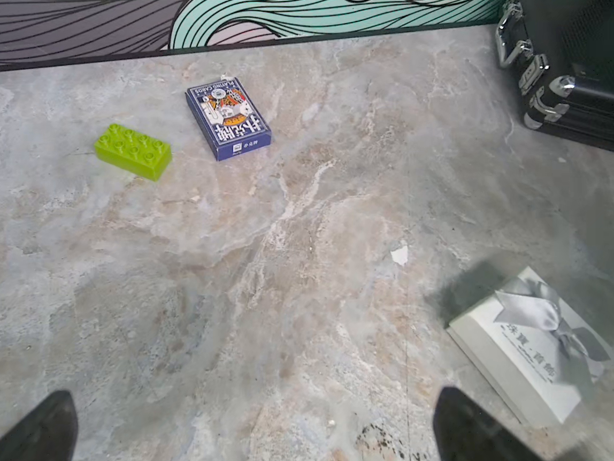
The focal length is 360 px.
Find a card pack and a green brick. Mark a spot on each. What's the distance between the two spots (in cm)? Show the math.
Card pack: at (228, 121), depth ≈ 36.8 cm
Green brick: at (133, 149), depth ≈ 33.5 cm
Gap in the image plane ≈ 9.1 cm
Depth gap = 36.8 - 33.5 = 3.3 cm
Distance = √(gap in the image plane² + depth gap²) = √(9.1² + 3.3²) = 9.7 cm
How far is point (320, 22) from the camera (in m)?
0.531
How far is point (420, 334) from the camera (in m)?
0.281
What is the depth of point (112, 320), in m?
0.269
